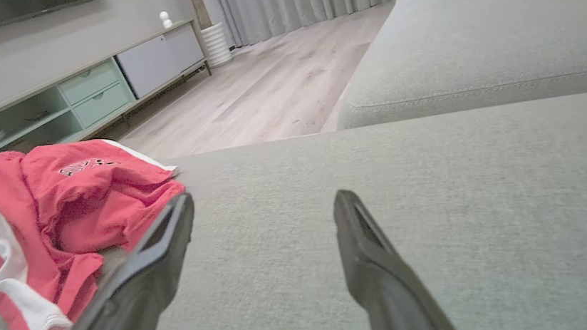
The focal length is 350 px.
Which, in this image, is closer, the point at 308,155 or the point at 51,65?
the point at 308,155

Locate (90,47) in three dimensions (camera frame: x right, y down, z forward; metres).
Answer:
(-1.459, -0.848, 2.407)

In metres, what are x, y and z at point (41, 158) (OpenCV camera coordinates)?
(-0.286, -0.008, 0.372)

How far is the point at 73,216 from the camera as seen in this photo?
0.335 metres

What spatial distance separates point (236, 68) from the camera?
2941mm

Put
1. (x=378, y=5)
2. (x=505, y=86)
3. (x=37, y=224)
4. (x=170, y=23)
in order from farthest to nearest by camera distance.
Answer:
1. (x=378, y=5)
2. (x=170, y=23)
3. (x=505, y=86)
4. (x=37, y=224)

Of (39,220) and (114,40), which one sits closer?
(39,220)

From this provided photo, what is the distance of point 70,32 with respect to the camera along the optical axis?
228.5 cm

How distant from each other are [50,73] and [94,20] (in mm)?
574

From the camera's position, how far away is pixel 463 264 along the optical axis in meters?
0.201

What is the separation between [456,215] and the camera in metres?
0.235

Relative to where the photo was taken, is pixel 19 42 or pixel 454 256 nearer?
pixel 454 256

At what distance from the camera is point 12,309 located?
26.8cm

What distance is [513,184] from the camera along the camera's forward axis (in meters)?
0.246

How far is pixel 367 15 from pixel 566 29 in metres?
2.794

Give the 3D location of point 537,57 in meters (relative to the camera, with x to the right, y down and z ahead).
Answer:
(0.323, -0.143, 0.496)

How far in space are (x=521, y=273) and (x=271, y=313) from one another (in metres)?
0.136

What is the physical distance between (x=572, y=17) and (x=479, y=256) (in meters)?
0.518

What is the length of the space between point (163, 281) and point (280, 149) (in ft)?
1.111

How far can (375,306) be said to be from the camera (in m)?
0.080

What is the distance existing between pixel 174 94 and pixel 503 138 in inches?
114.02

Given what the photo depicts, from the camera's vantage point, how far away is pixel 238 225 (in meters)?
0.299

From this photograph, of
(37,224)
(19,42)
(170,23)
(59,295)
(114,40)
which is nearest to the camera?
(59,295)
